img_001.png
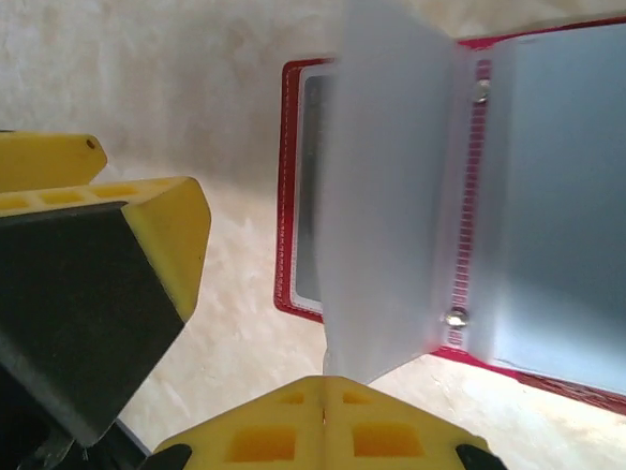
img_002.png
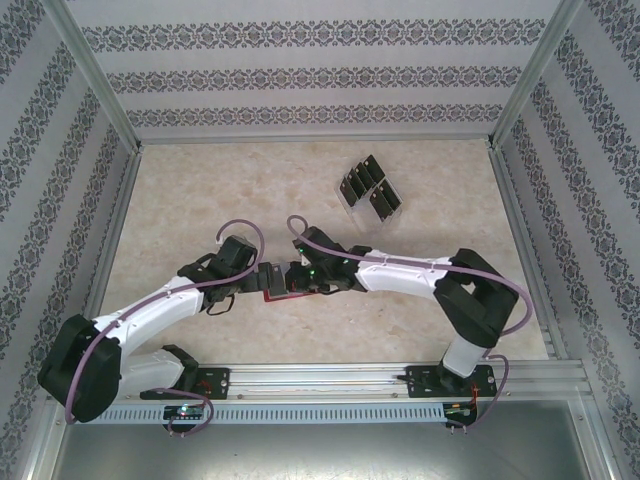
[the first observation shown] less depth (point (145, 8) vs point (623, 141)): point (623, 141)
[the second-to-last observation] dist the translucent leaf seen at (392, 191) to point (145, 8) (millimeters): 190
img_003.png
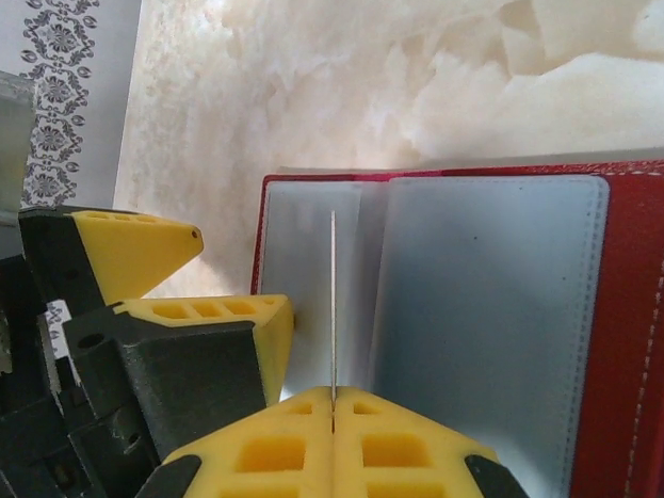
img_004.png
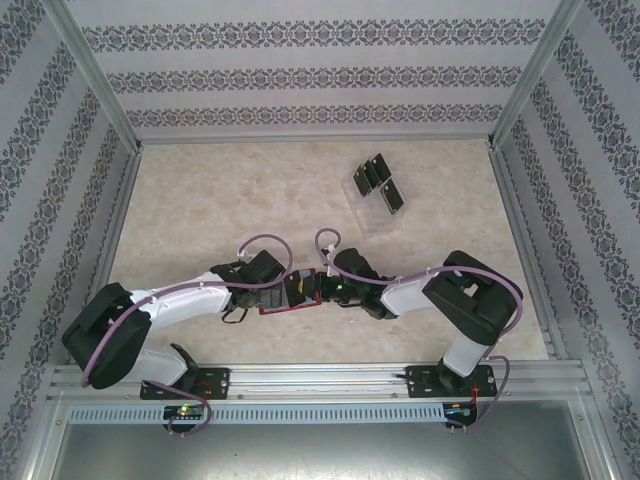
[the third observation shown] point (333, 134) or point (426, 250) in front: point (426, 250)
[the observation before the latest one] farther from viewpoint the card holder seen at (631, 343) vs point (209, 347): point (209, 347)
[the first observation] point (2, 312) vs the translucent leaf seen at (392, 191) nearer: point (2, 312)
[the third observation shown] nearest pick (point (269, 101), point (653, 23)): point (653, 23)
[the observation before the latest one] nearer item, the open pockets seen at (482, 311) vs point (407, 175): open pockets seen at (482, 311)
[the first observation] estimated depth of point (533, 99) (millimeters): 117
